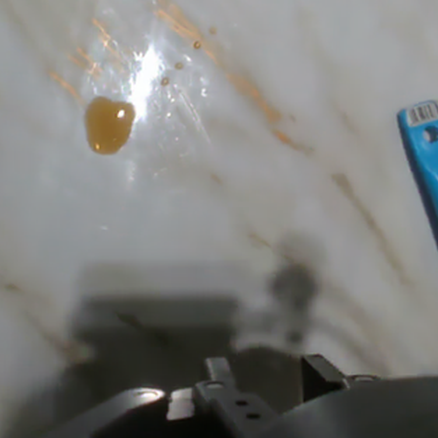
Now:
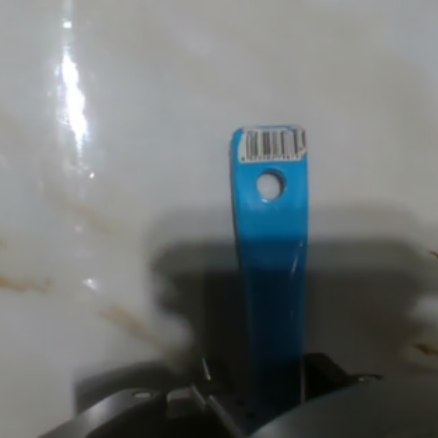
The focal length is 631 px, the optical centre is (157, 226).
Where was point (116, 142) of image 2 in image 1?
[377, 85]
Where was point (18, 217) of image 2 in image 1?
[309, 108]
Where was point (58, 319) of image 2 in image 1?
[310, 172]
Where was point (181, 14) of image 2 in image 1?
[435, 27]
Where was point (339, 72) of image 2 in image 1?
out of view
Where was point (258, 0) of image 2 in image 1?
out of view
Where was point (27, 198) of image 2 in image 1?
[318, 99]
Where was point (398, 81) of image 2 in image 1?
out of view
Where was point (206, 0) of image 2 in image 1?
out of view
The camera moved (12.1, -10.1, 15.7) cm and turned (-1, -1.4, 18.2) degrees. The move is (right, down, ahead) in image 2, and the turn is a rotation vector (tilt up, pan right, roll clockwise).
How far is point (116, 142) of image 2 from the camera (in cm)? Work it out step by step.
In image 1: (377, 85)
Lens distortion: small
Corrected for the turn = (377, 85) rotated by (1, 1.4, -18.2) degrees = (338, 7)
Parallax in x = 338 - 116 = 222 px
Pixels from centre = 338 - 157 = 181 px
Depth = (focal length · move right - pixels from centre · move ahead) / parallax = (631 · 12.1 - 181 · 15.7) / 222 = (7635.1 - 2841.7) / 222 = 4793.4 / 222 = 21.6 cm
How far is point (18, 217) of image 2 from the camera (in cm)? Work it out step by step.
In image 1: (309, 108)
Lens distortion: small
Corrected for the turn = (309, 108) rotated by (1, 1.4, -18.2) degrees = (279, 52)
Parallax in x = 279 - 18 = 261 px
Pixels from centre = 279 - 157 = 122 px
Depth = (focal length · move right - pixels from centre · move ahead) / parallax = (631 · 12.1 - 122 · 15.7) / 261 = (7635.1 - 1915.4) / 261 = 5719.7 / 261 = 21.9 cm
